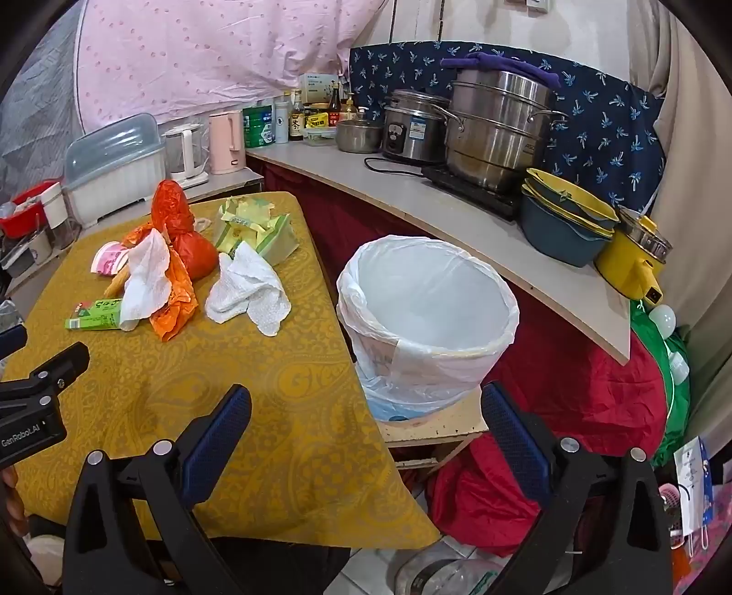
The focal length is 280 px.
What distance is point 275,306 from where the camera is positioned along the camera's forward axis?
321 millimetres

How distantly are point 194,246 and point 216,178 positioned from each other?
0.695 metres

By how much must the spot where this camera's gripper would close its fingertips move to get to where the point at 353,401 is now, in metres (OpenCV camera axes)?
(-0.015, 0.055, 0.139)

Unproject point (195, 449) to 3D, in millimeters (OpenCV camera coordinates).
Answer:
(-51, 42, 65)

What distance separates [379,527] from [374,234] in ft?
2.306

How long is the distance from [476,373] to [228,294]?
33.2cm

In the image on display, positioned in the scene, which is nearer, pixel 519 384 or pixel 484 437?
pixel 519 384

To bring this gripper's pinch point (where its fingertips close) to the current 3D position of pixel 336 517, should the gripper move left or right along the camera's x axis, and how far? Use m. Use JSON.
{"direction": "left", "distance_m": 0.027}

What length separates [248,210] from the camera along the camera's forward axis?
0.422 meters

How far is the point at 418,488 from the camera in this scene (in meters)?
0.799

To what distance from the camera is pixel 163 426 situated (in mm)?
212

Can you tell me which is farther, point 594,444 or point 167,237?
point 594,444

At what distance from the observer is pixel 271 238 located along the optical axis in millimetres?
365

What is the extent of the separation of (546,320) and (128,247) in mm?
815

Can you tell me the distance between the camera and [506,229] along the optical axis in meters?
0.557

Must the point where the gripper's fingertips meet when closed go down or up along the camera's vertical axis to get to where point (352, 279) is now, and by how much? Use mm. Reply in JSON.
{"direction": "up", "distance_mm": 72}

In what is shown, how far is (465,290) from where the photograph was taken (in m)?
0.481

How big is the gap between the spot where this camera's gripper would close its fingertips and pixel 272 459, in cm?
15.2

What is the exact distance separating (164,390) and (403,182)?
691 millimetres

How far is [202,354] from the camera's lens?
28.4 centimetres

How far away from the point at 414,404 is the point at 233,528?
0.868 ft

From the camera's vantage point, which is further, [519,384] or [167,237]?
[519,384]

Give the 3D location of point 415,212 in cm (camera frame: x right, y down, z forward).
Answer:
(9.6, -19.3, 54.7)

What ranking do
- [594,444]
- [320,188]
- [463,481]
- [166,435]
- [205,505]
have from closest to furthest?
[205,505] < [166,435] < [594,444] < [463,481] < [320,188]

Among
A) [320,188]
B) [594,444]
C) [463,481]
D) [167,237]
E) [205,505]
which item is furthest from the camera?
[320,188]

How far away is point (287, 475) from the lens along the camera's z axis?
0.204 m

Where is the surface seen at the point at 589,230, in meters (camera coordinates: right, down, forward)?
(0.417, -0.144, 0.397)
